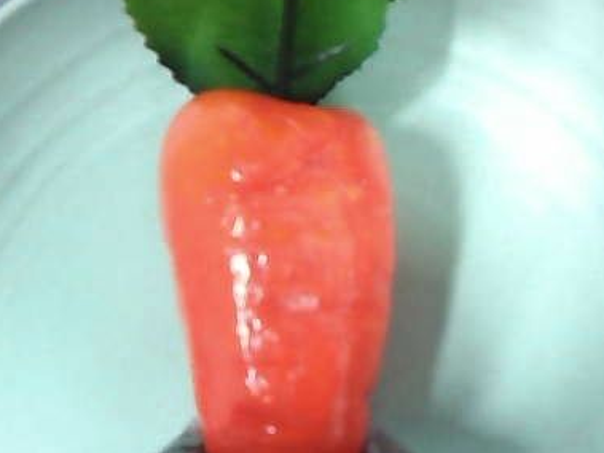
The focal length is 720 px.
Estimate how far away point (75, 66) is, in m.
0.167
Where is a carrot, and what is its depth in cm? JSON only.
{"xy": [276, 187], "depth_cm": 11.2}
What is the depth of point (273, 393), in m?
0.112
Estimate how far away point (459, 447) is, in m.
0.138
